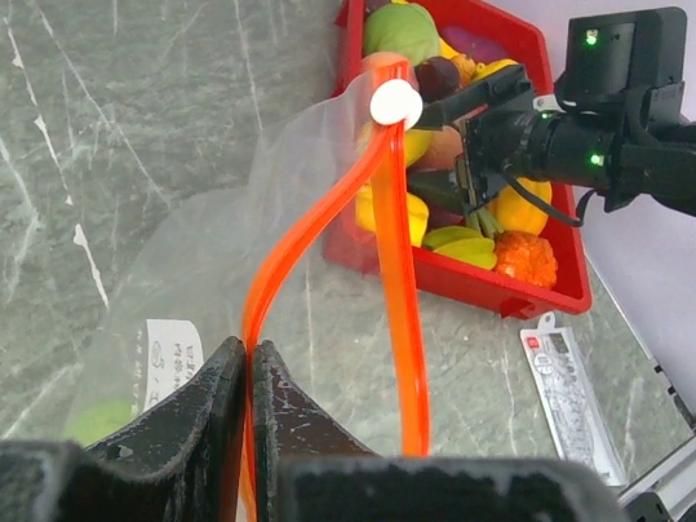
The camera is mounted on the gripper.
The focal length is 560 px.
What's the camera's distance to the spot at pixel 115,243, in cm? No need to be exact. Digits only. 47
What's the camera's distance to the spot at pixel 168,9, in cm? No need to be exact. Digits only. 62
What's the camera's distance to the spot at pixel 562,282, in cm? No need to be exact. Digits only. 63
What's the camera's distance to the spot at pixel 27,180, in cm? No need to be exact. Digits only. 45
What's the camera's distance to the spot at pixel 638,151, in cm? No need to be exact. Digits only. 41
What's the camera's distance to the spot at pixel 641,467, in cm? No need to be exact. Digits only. 66
